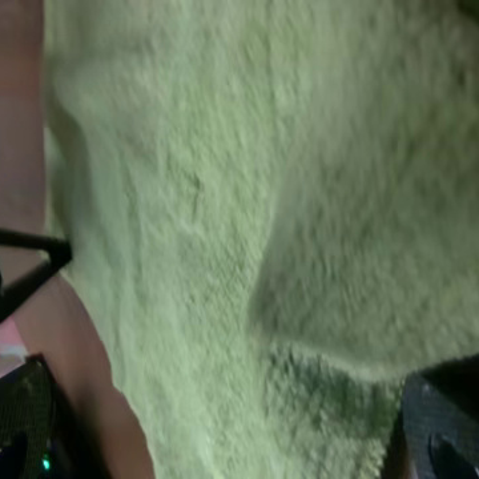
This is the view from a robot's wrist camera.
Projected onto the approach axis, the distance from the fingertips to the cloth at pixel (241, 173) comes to 0.054 metres.
